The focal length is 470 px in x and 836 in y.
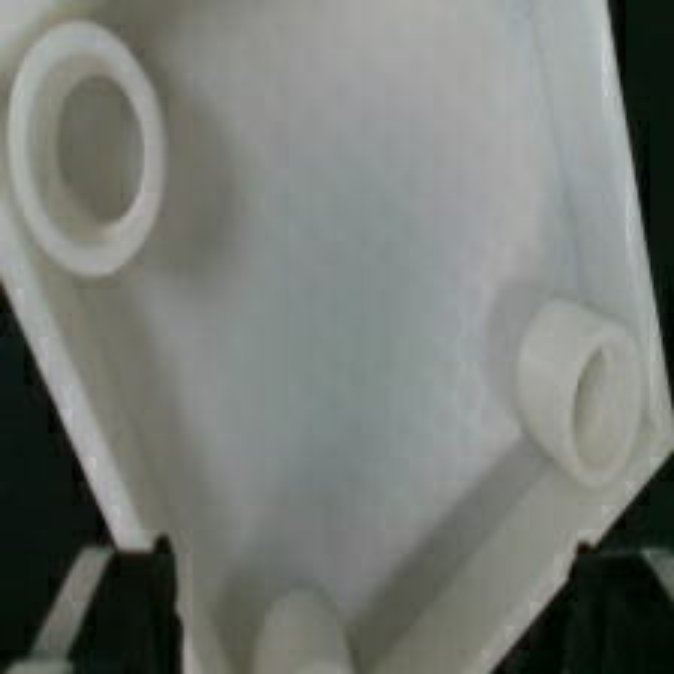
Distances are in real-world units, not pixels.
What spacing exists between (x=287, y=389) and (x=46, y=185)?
0.244 feet

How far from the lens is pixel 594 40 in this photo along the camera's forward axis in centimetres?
14.7

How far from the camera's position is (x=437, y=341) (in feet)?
0.559

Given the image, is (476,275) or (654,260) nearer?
(476,275)

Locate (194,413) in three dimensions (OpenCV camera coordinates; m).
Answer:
(-0.046, 0.015, 0.150)

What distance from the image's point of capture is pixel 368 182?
15.6cm

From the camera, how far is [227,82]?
0.141 meters

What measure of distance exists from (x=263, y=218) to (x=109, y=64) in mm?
49

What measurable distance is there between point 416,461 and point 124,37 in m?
0.121

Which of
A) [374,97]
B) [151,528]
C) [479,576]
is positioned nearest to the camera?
[151,528]

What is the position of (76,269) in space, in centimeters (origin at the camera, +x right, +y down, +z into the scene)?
(-6.3, -0.8, 11.4)

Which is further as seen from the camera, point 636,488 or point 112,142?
point 636,488

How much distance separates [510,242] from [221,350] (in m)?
0.104

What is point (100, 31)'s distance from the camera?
0.369ft

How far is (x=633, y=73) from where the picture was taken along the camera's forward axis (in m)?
0.183

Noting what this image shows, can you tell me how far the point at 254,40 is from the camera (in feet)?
0.465

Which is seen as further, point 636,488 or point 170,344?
point 636,488

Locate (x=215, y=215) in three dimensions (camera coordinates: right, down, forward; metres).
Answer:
(-0.039, -0.020, 0.145)

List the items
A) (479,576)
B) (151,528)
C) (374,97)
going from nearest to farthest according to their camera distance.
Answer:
1. (151,528)
2. (374,97)
3. (479,576)

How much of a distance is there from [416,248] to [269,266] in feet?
0.167

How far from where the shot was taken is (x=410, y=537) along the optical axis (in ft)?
0.580

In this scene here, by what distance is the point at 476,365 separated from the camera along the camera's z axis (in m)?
0.176

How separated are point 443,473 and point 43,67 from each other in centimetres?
14.2
